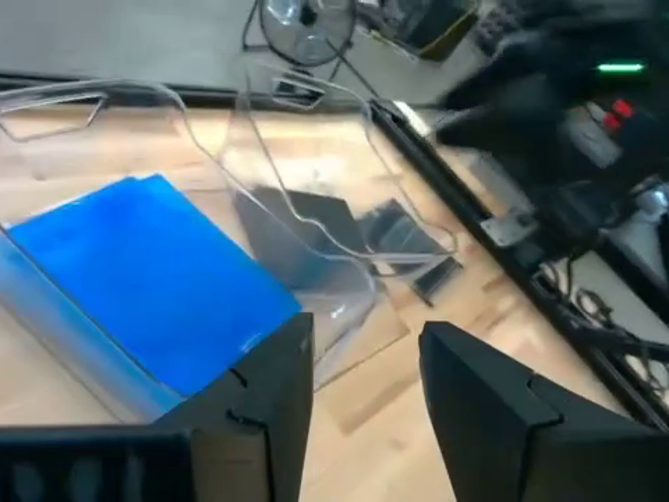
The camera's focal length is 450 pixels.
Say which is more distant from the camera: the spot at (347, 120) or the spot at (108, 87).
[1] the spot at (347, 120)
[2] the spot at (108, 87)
[1] the spot at (347, 120)
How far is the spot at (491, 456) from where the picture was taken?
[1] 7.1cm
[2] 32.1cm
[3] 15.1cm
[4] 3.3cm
[1] 7.1cm
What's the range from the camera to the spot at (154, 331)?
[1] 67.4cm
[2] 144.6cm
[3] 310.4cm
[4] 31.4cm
[4] 31.4cm
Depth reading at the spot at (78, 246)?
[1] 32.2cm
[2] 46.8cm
[1] 32.2cm
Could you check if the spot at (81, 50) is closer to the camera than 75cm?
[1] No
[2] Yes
[2] Yes
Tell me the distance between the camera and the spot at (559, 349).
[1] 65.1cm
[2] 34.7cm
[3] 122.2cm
[1] 65.1cm
